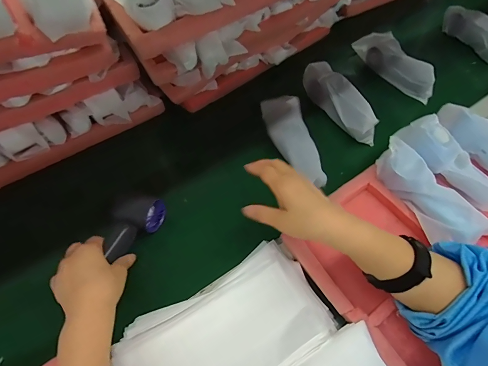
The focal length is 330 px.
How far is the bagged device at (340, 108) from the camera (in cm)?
63.0
